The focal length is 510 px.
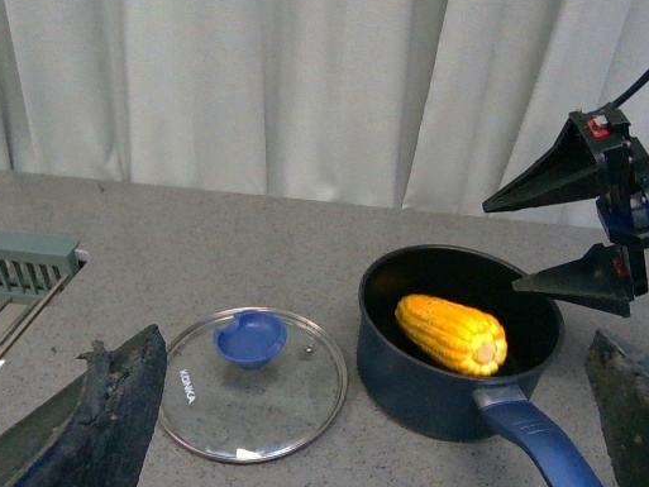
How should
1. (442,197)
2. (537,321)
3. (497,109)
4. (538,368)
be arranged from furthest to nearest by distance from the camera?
1. (442,197)
2. (497,109)
3. (537,321)
4. (538,368)

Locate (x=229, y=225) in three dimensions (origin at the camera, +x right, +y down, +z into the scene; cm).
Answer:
(-12.5, -2.3, 66.8)

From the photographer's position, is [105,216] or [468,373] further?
[105,216]

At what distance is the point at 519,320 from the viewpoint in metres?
0.463

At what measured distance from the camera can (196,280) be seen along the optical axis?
1.864ft

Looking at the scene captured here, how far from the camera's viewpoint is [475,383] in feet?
1.160

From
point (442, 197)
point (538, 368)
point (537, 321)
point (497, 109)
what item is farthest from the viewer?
point (442, 197)

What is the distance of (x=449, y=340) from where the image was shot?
0.398m

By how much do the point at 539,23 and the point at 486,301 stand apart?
34.7 centimetres

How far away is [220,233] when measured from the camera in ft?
2.138

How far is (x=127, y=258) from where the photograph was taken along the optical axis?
1.951 feet

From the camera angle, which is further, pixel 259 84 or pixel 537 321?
pixel 259 84

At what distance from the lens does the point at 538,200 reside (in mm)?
364

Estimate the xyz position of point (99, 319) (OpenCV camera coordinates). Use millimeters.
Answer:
(-228, 77, 508)

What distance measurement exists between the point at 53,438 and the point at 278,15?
63.4 cm

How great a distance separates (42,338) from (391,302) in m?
0.340

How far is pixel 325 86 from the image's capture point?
65.5 centimetres

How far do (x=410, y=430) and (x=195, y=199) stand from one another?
1.496 ft

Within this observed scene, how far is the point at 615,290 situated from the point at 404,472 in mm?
202

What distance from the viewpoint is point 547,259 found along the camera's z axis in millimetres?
643

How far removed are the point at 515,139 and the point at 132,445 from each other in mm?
676

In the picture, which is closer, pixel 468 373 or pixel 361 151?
pixel 468 373

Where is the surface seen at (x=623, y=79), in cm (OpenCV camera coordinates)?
(36.4, -20.0, 61.3)
